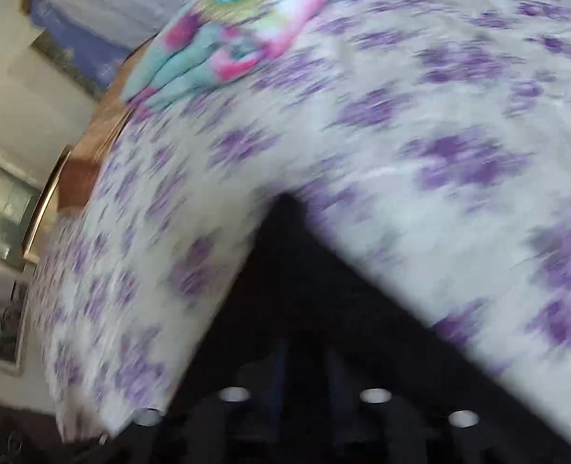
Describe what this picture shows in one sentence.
A blurry close-up shows a black piece of fabric on a white sheet with purple flowers, with a colourful pink and turquoise cloth near the top and parts of a gripper along the bottom edge.
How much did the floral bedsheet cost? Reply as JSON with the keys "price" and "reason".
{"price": null, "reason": "The price can't be told from the photo."}
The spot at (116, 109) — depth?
0.546 m.
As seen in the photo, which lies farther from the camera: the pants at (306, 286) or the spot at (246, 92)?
The spot at (246, 92).
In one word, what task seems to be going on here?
Folding
